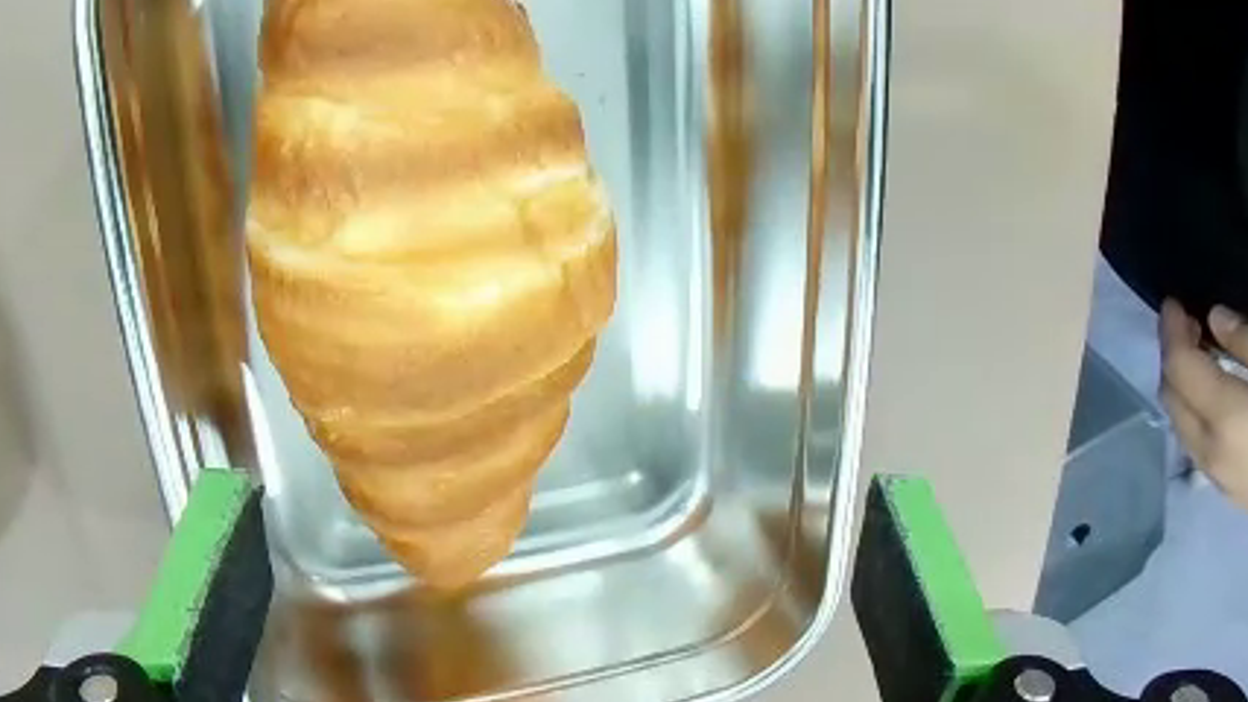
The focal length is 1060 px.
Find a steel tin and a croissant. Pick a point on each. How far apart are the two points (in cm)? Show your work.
Steel tin: at (793, 355), depth ≈ 20.7 cm
Croissant: at (422, 258), depth ≈ 17.1 cm
Offset in the image plane ≈ 7.2 cm
Depth offset = 20.7 − 17.1 = 3.6 cm
Straight-line distance = √(offset in the image plane² + depth offset²) = √(7.2² + 3.6²) = 8.0 cm
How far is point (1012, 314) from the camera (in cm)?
27.0
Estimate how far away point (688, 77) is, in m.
0.218
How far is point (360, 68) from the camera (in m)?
0.170
